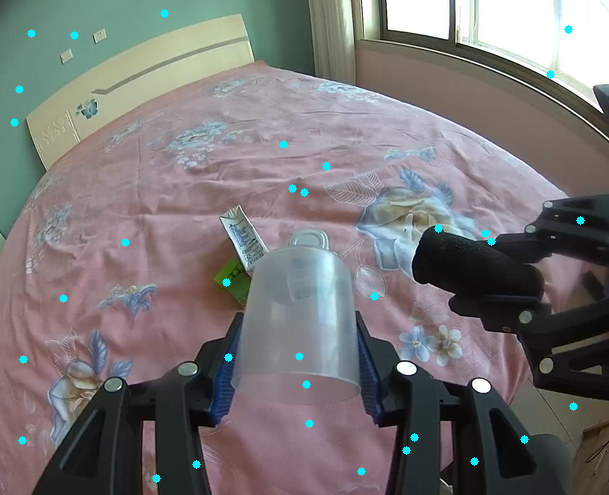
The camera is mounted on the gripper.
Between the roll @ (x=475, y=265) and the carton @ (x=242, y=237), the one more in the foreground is the roll.
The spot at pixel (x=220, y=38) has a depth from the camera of 139 cm.
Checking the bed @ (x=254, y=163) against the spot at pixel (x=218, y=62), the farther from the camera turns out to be the spot at pixel (x=218, y=62).
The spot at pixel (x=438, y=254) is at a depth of 12 cm.
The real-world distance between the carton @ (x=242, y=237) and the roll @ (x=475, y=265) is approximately 30 cm.
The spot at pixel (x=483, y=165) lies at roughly 49 cm from the camera.
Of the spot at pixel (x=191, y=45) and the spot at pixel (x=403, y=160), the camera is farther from the spot at pixel (x=191, y=45).
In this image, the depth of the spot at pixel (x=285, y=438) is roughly 21 cm.
